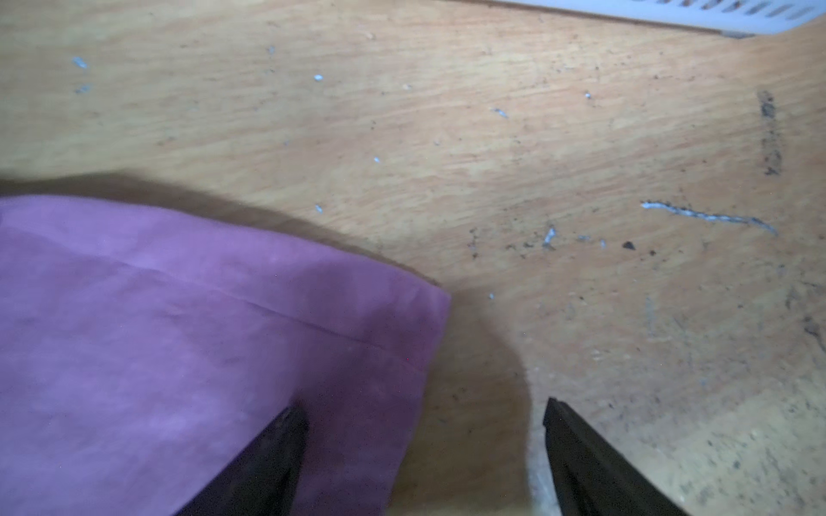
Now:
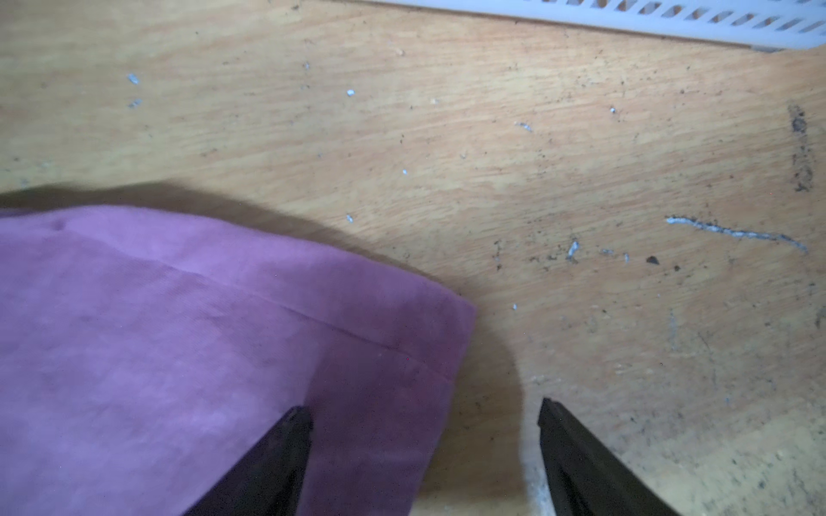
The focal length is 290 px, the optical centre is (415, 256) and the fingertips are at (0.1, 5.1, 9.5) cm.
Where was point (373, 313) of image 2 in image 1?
[343, 306]
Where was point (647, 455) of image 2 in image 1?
[625, 440]
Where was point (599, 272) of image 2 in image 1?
[576, 259]
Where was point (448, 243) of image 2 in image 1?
[423, 232]
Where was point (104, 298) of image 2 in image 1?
[49, 298]
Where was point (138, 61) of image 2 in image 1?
[85, 44]
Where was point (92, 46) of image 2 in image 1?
[34, 28]
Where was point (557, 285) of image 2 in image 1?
[534, 273]
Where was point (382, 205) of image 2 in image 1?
[353, 194]
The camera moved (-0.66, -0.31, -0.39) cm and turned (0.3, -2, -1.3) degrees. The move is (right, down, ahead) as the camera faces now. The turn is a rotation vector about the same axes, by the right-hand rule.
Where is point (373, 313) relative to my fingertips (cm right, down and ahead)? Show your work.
In image 1: (343, 306)
Lens distortion: small
Without the rotation = (343, 306) rotated by (-0.3, 2, 1.3) degrees = (352, 306)
Disparity in x = 352 - 373 = -21 px
Pixels from centre = 352 - 415 = -63 px
Depth = (focal length * move right - pixels from centre * move ahead) / disparity = (290 * (-0.66) - (-63) * (-0.39)) / (-21) = (-191.4 - 24.57) / (-21) = -215.97 / (-21) = 10.3 cm
Right of the camera = (x - centre x) * depth / focal length = (373 - 415) * 10.3 / 290 = -1.5 cm
Down from the camera = (y - centre y) * depth / focal length = (313 - 256) * 10.3 / 290 = 2.0 cm
From the fingertips = (right, down, depth) - fingertips = (-1.5, 2.0, 10.3) - (0.1, 5.1, 9.5) = (-1.6, -3.1, 0.8) cm
Between the fingers? no
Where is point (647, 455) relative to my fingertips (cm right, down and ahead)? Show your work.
In image 1: (625, 440)
Lens distortion: small
Without the rotation = (625, 440) rotated by (-0.3, 2, 1.3) degrees = (637, 452)
Disparity in x = 637 - 647 = -10 px
Pixels from centre = 637 - 415 = 222 px
Depth = (focal length * move right - pixels from centre * move ahead) / disparity = (290 * (-0.66) - 222 * (-0.39)) / (-10) = (-191.4 - (-86.58)) / (-10) = -104.82 / (-10) = 10.5 cm
Right of the camera ~ 8.4 cm
Down from the camera ~ 6.8 cm
From the fingertips = (right, down, depth) - fingertips = (8.4, 6.8, 10.5) - (0.1, 5.1, 9.5) = (8.3, 1.7, 1.0) cm
Between the fingers? no
